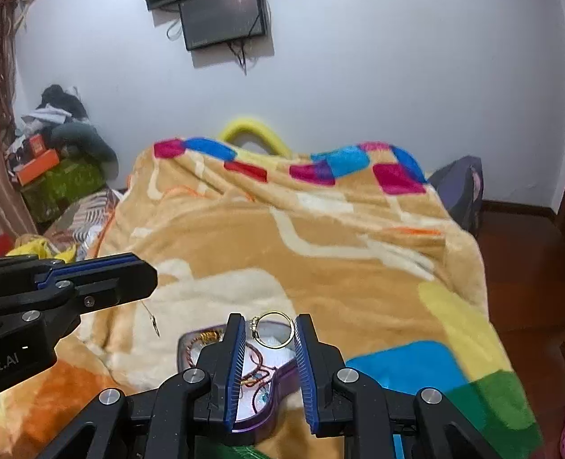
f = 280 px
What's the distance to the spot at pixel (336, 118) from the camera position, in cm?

The depth of the spot at pixel (336, 118) is 127.4cm.

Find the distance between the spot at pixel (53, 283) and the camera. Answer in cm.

The distance from the camera to the spot at pixel (53, 283) is 8.2cm.

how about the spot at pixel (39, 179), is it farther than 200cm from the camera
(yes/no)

No.

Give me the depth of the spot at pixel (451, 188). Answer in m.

The camera is separated from the spot at pixel (451, 188) by 1.126m.

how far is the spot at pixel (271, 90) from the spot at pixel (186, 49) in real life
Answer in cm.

A string stretched from the spot at pixel (186, 49) to the spot at pixel (271, 90) would measure 48.0cm.

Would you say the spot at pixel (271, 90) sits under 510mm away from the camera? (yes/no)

No.

